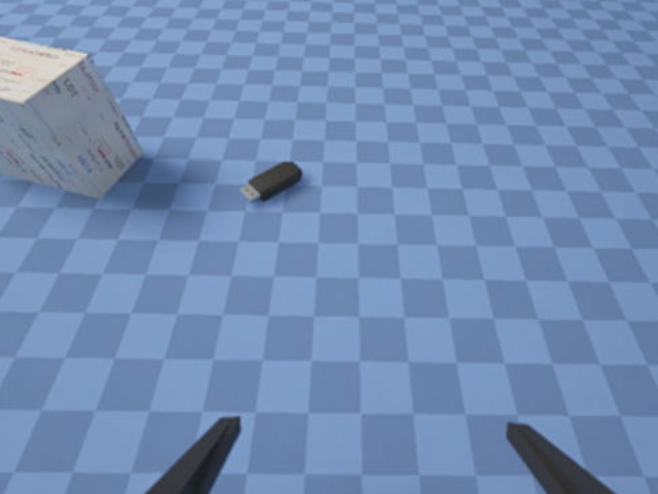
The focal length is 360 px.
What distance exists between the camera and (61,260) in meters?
0.242

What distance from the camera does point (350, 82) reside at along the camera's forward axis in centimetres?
36.2

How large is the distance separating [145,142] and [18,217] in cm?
10.5

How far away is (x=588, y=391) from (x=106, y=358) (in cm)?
26.6

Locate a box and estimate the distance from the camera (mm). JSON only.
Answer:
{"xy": [27, 111], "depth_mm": 215}

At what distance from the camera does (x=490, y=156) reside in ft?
0.972

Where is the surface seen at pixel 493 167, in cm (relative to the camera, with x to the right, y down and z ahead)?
(13.5, -6.5, 28.9)

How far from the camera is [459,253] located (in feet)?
0.786

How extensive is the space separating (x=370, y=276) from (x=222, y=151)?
16.8cm

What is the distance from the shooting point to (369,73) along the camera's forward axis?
1.221 feet

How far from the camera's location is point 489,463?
0.548 ft

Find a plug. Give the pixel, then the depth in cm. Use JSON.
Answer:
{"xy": [272, 182], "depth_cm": 26.7}

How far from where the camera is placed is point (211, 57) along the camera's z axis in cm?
39.2

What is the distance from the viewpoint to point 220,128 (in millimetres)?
321

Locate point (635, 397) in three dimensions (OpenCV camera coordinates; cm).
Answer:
(16.6, 8.2, 18.2)
